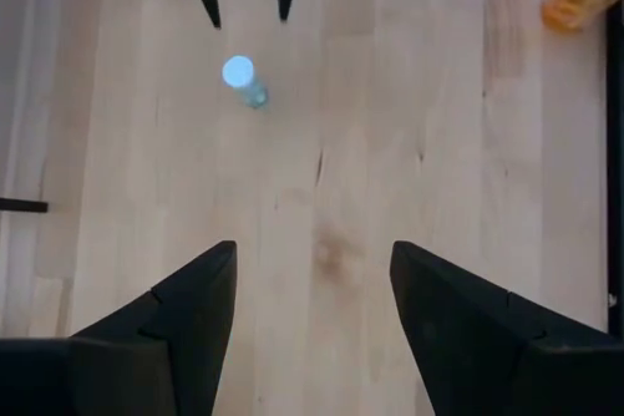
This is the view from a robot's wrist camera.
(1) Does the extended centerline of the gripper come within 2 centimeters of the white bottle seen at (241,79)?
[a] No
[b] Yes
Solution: [a] No
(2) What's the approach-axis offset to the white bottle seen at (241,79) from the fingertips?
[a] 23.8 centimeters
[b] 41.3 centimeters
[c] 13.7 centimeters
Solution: [a] 23.8 centimeters
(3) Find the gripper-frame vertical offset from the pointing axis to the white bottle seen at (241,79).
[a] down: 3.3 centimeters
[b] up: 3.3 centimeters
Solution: [b] up: 3.3 centimeters
